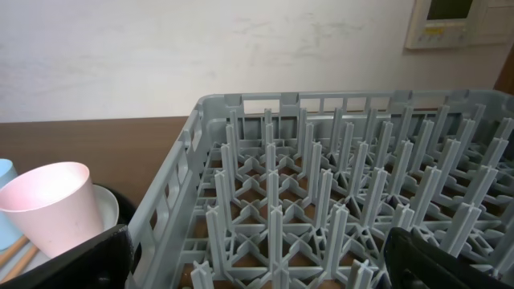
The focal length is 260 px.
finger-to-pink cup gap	0.238 metres
